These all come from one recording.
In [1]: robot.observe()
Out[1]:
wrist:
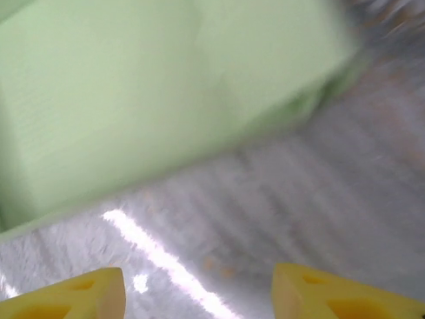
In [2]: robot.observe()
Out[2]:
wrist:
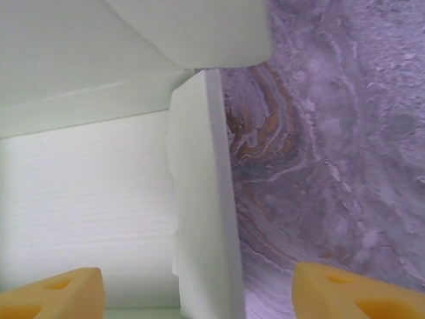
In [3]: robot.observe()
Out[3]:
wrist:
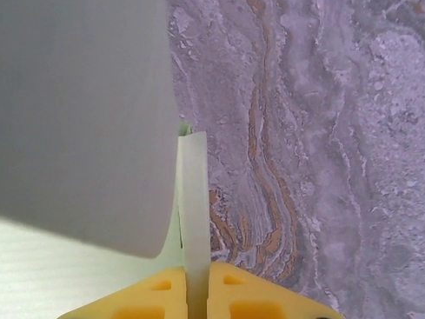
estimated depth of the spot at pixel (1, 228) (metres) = 0.11
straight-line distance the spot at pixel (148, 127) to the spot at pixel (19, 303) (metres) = 0.07
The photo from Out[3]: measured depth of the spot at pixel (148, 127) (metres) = 0.12
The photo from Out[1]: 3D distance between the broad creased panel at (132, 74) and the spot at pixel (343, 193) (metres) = 0.09
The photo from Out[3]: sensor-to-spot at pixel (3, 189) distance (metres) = 0.10
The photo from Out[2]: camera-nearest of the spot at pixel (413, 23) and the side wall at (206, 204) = side wall at (206, 204)
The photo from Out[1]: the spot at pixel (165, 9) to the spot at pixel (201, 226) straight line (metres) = 0.09
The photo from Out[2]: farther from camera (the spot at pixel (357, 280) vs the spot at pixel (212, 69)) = spot at pixel (212, 69)
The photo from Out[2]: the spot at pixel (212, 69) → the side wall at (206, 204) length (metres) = 0.05
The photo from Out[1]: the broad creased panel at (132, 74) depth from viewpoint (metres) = 0.14
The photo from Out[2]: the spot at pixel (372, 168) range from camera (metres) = 0.16
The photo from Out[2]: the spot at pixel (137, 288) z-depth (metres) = 0.17
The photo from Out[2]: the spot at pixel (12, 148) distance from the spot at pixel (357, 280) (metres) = 0.20
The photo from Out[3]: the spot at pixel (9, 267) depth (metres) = 0.11
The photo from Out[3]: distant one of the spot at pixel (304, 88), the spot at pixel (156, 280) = spot at pixel (304, 88)
